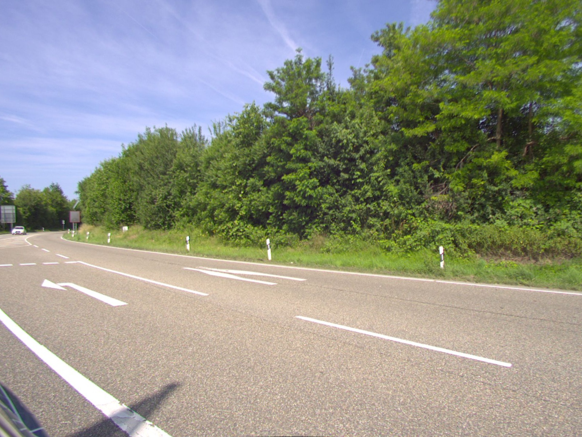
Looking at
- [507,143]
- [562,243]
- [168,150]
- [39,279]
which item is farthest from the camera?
[168,150]

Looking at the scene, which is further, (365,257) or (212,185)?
(212,185)

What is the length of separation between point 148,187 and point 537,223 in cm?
2918

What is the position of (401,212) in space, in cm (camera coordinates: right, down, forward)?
(478, -24, 1567)

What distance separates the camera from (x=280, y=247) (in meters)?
19.6

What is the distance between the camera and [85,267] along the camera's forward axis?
1343cm

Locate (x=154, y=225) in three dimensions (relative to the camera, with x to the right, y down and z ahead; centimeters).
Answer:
(-1235, 62, 3286)

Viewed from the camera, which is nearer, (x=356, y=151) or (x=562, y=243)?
(x=562, y=243)

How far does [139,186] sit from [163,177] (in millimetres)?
4639

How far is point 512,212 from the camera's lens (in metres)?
13.5

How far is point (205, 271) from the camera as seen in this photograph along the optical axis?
498 inches

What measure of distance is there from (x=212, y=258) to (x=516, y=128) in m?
15.3

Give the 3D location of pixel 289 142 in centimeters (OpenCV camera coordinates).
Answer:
(-9, -372, 1834)

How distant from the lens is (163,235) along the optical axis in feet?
102

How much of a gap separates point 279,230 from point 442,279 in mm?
11325

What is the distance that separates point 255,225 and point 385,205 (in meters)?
9.27

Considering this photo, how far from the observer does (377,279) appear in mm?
10795

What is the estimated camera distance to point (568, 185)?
1358 cm

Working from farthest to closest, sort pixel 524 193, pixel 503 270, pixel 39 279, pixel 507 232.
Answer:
pixel 524 193
pixel 507 232
pixel 503 270
pixel 39 279

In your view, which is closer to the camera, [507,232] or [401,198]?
[507,232]

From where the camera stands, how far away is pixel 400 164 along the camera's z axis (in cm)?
1680

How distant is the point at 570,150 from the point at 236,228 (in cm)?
1633

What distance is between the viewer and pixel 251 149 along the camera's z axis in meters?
21.3
